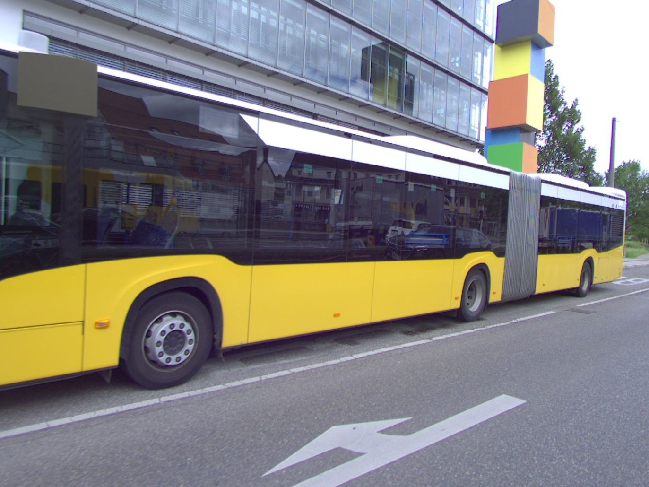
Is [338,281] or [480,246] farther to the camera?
[480,246]

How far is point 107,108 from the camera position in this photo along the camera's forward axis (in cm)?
397

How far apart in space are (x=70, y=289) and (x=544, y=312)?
29.4 ft

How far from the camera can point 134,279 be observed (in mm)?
4220

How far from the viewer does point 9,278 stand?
353 centimetres

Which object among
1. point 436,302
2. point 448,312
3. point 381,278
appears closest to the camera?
point 381,278

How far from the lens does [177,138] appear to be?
4361 mm

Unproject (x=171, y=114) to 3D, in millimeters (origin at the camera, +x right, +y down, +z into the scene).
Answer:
(-1430, -1165, 4343)

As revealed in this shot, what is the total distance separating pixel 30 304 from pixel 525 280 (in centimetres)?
922

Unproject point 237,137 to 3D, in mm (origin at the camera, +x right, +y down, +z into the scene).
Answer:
(-910, -1069, 4905)

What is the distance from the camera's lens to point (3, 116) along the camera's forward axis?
3.44 meters

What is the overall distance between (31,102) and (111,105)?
1.97ft

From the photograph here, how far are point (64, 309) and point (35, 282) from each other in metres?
0.31

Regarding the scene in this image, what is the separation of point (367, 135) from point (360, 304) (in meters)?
2.17

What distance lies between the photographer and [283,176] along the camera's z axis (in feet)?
24.1

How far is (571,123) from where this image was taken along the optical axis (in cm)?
3682

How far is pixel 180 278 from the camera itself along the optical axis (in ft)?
14.9

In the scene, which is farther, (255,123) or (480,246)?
(480,246)

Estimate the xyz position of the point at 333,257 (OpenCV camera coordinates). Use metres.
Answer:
(0.11, 0.17, 5.89)

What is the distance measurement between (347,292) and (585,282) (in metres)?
9.67

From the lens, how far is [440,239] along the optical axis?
7.71 meters

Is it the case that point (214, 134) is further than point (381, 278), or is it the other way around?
point (381, 278)

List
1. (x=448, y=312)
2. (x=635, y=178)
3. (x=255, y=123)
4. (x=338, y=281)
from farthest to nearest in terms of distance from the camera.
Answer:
1. (x=635, y=178)
2. (x=448, y=312)
3. (x=338, y=281)
4. (x=255, y=123)
